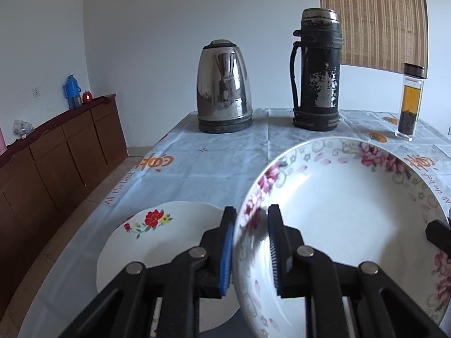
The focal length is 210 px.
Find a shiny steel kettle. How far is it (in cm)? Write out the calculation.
Location: (223, 94)
Endpoints: (196, 88), (249, 84)
Size in pixels = sqrt((249 - 196)**2 + (88 - 84)**2) = 53 px
Real size ~ 14.7 cm
Depth = focal length * real size / size in pixels = 210 * 14.7 / 53 = 58.2 cm
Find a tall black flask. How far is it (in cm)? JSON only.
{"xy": [320, 43], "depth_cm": 44.2}
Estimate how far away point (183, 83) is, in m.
1.83
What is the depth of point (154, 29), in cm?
158.1
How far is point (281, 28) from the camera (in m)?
1.52
